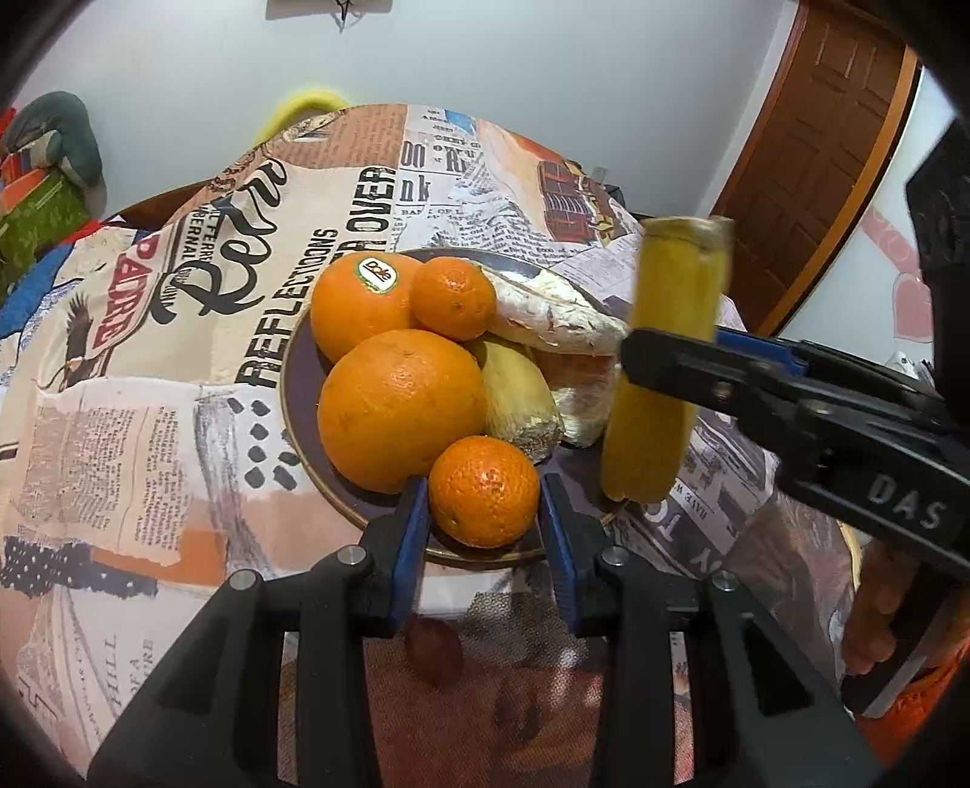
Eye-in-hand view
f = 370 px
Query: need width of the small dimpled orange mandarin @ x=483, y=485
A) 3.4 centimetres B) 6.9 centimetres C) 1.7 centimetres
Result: A
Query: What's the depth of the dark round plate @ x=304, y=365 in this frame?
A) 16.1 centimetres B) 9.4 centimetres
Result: A
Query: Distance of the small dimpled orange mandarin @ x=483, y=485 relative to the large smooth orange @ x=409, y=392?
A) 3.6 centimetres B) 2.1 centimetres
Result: A
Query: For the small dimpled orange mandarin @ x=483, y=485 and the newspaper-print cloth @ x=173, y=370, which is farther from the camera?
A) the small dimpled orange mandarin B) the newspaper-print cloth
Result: B
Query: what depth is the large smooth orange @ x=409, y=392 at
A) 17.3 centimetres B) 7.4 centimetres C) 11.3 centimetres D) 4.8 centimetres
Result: C
